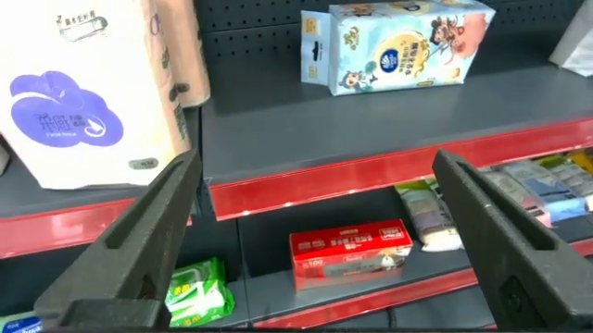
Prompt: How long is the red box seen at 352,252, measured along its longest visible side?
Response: Around 236 mm long.

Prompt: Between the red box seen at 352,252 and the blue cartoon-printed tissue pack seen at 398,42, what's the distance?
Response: Close to 379 mm.

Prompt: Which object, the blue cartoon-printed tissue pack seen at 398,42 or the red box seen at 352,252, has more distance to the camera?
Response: The red box is deeper.

